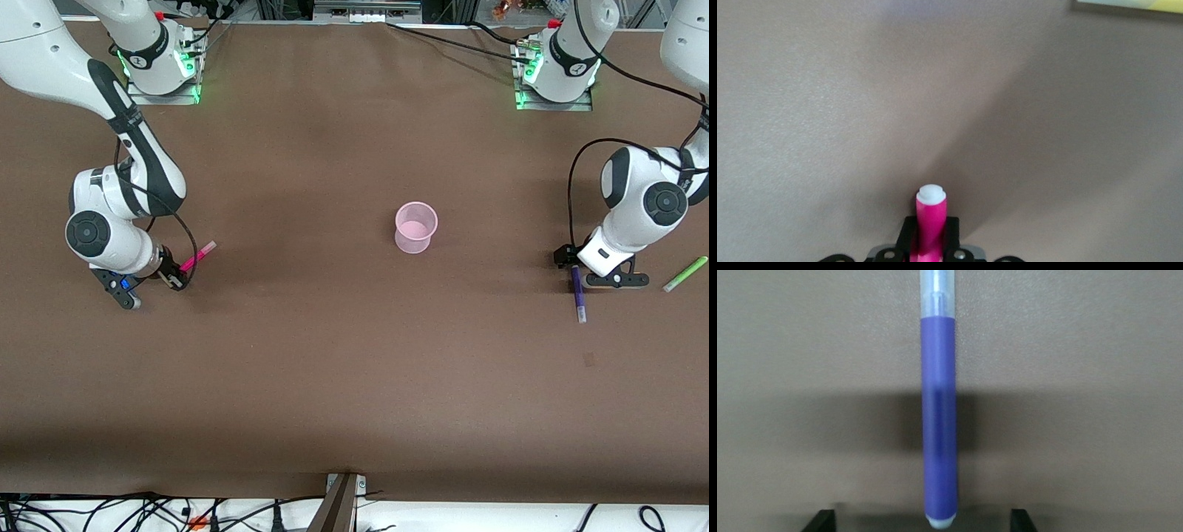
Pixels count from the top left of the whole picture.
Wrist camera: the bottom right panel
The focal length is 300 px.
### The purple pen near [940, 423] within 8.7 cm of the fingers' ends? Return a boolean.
true

